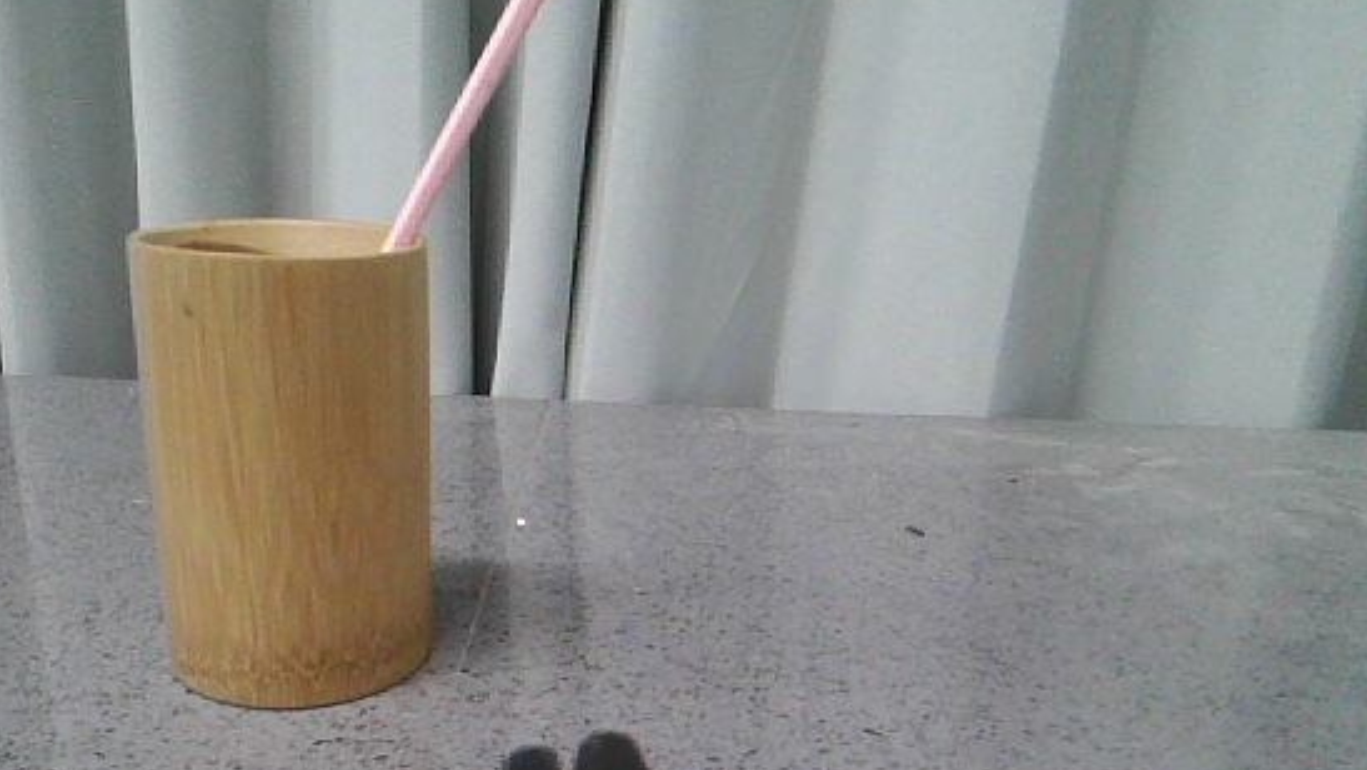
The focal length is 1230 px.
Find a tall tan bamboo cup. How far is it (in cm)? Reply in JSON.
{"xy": [286, 463], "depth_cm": 32.4}
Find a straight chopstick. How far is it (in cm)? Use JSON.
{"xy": [483, 91], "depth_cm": 35.0}
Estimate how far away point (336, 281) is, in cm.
31.4
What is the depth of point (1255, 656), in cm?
40.6
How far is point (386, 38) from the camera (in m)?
0.640
